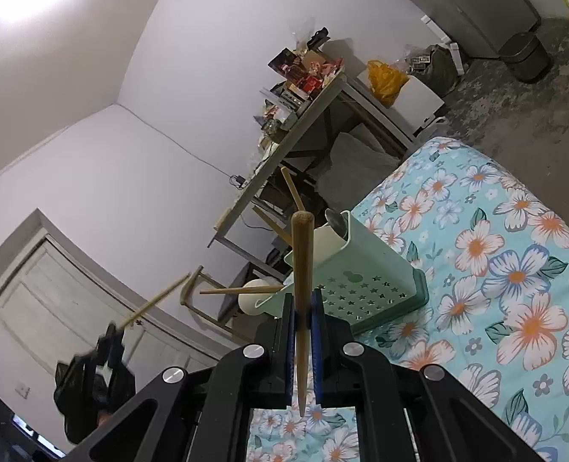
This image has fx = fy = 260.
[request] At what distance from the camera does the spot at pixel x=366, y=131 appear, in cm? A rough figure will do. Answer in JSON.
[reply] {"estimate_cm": 150}
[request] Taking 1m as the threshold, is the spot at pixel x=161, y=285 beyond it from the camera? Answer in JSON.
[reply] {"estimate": true}
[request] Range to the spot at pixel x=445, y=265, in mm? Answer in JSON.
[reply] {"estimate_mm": 271}
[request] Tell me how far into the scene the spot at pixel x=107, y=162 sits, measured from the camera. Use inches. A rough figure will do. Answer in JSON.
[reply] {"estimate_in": 77}
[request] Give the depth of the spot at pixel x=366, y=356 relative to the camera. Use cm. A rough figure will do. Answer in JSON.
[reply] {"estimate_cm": 7}
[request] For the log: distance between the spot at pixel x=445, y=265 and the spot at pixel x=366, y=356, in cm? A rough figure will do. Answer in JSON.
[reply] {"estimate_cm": 26}
